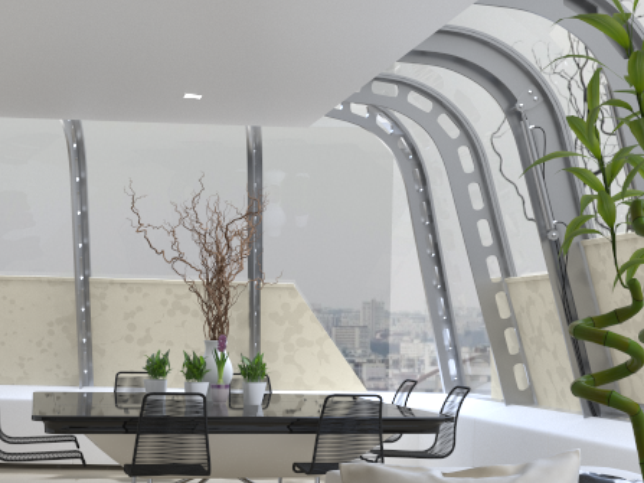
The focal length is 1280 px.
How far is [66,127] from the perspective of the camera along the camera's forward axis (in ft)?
36.8

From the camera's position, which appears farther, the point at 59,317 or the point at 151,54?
the point at 59,317

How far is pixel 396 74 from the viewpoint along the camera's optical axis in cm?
985

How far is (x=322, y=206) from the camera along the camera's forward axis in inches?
462

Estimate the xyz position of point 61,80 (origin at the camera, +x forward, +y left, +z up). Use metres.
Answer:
(8.84, 1.72, 1.06)

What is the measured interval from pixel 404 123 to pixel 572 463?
8216 millimetres

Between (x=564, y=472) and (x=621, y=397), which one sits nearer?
(x=621, y=397)

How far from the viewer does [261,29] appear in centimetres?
716

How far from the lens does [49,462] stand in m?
11.6

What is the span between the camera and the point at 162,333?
39.2ft

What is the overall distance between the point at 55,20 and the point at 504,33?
2.79 m

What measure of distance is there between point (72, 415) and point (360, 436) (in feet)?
5.30

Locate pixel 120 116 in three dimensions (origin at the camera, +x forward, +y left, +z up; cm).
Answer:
(1018, 154, 95)

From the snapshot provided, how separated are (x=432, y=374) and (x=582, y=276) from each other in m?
3.74

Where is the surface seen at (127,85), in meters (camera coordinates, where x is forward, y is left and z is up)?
(8.94, 1.30, 1.04)

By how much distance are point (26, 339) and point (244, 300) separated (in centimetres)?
202

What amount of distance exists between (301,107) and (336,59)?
1.66 metres

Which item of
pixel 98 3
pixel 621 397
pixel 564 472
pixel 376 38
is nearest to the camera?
pixel 621 397

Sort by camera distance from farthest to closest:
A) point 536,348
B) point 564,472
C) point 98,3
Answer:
point 536,348
point 98,3
point 564,472

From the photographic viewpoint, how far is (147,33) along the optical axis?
7.39 meters

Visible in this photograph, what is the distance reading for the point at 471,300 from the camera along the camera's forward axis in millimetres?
11177

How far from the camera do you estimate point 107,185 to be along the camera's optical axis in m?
11.8
